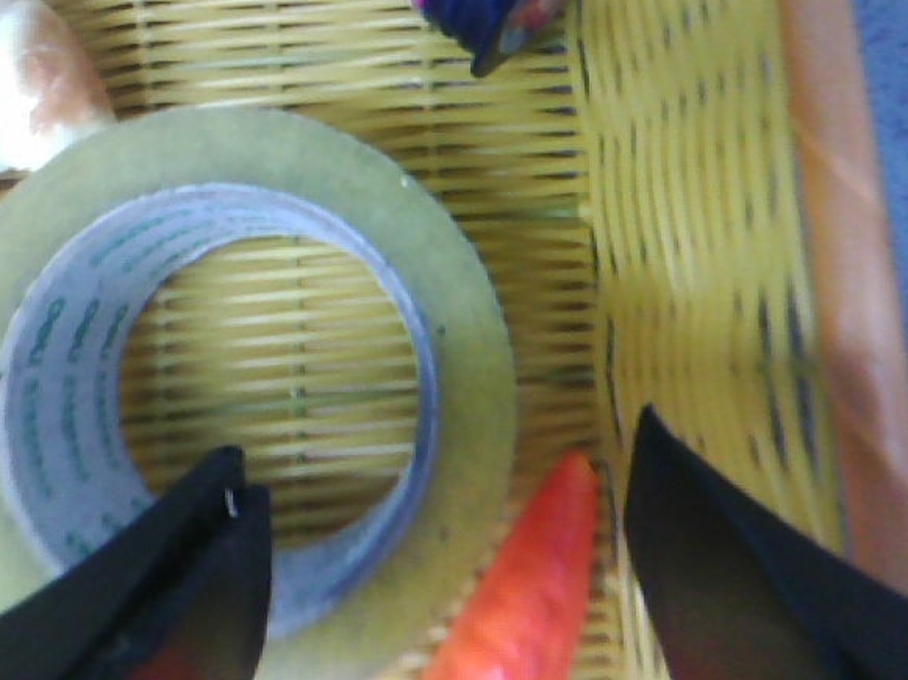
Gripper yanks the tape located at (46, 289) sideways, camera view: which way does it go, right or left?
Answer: right
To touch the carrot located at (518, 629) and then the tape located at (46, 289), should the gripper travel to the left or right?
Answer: left
